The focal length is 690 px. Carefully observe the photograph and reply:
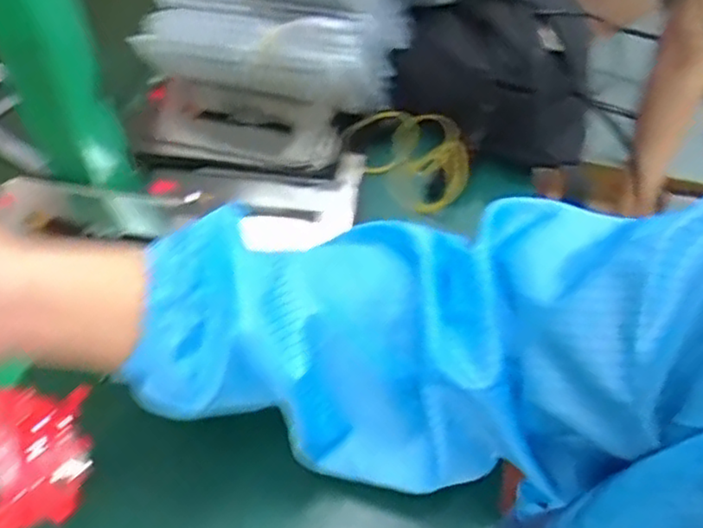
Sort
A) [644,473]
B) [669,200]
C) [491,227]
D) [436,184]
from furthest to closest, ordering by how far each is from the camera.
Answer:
[669,200] → [436,184] → [491,227] → [644,473]

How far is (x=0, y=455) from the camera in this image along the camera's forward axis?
40.0 centimetres

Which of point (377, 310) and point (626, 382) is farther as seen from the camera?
point (377, 310)

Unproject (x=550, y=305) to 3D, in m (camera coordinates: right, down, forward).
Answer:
(0.088, 0.018, 0.313)

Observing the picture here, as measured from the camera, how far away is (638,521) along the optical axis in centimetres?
29.7

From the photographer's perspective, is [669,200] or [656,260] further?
[669,200]

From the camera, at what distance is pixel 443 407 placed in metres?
0.361

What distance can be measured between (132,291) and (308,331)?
0.286ft

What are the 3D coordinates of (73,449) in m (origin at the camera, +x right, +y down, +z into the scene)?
(-0.167, 0.112, 0.409)

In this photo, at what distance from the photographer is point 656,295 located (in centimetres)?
29.0

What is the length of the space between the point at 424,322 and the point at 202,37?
0.309 metres

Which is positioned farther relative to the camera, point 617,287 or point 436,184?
point 436,184

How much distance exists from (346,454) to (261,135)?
0.925 ft

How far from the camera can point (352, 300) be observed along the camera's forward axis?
0.368 meters

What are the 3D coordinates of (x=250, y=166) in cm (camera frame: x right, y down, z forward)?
(-7.8, -7.5, 53.1)

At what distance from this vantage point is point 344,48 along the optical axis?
0.493 metres

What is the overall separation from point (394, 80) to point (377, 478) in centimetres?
33.0

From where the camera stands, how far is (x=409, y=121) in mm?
549

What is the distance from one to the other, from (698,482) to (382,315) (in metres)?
0.161

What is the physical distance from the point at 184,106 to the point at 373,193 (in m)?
0.178

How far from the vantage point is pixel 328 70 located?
19.45 inches

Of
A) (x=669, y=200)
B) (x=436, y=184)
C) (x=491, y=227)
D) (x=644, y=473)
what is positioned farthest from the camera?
(x=669, y=200)

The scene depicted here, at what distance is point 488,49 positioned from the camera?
529mm
